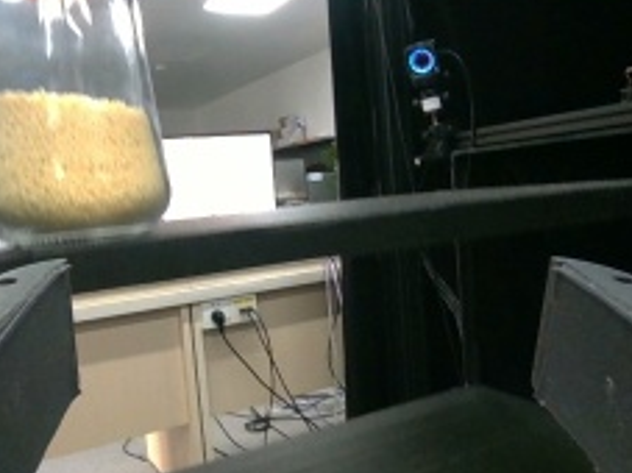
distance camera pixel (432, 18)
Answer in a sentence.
The camera is 125 cm from pixel (432, 18).

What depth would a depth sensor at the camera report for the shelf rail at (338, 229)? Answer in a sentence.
I'd say 34 cm.

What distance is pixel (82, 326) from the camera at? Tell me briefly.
Roughly 129 cm from the viewpoint.

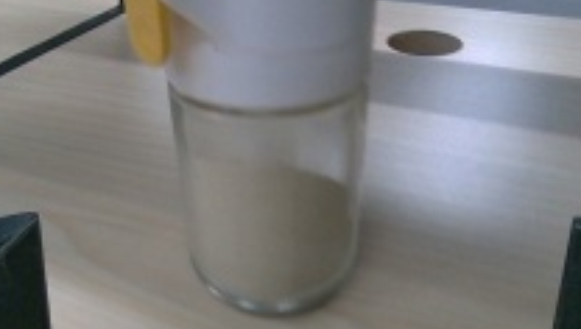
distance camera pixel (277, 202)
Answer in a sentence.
The camera is 24 cm from pixel (277, 202).

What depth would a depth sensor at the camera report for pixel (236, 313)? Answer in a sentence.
I'd say 26 cm.

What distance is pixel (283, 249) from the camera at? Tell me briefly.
Roughly 25 cm from the viewpoint.

